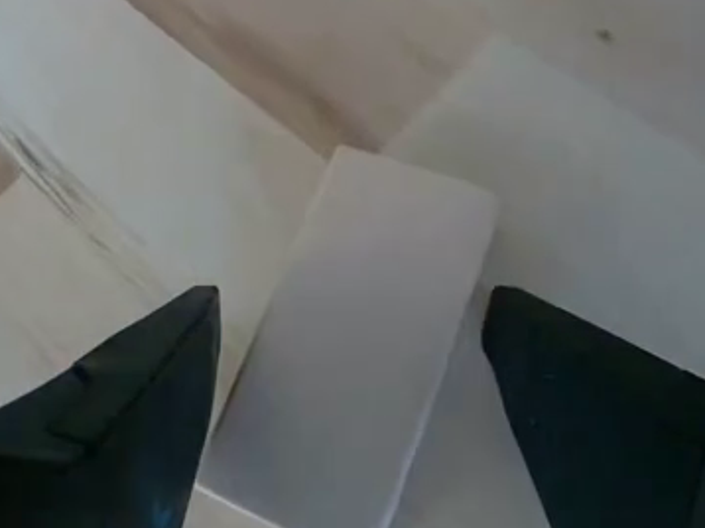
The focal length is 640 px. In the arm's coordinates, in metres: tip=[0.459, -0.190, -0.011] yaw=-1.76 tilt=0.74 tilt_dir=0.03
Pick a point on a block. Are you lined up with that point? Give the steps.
Block: pixel (353, 339)
Going straight down, the gripper lands at: (368, 320)
Gap right in the picture ≈ -0.001 m
Gap up in the picture ≈ -0.004 m
Picture right, in the arm's axes = (cos(yaw), sin(yaw)) = (cos(-1.76), sin(-1.76)) = (-0.188, -0.982)
Picture up, in the arm's axes = (-sin(yaw), cos(yaw)) = (0.982, -0.188)
Move = gap right × picture right + gap up × picture up = -0.001 × (-0.188, -0.982) + (-0.004) × (0.982, -0.188) = (-0.004, 0.002) m
New position = tip + move = (0.459, -0.190) + (-0.004, 0.002) = (0.455, -0.188) m
Length of the move = √((-0.004)² + 0.002²) = 0.004 m
Lined up (within 0.02 m)? 0.004 < 0.02, so yes
